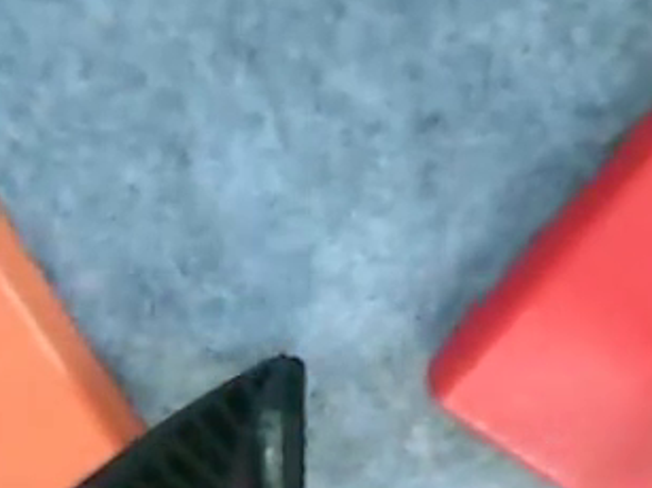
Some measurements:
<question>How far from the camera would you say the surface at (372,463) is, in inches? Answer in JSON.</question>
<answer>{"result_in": 5.1}</answer>
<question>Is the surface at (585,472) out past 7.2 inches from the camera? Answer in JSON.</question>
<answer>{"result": false}</answer>
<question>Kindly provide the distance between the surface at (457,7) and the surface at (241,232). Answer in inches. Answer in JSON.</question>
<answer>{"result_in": 1.5}</answer>
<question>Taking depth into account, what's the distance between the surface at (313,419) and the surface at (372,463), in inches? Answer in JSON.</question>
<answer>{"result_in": 0.4}</answer>
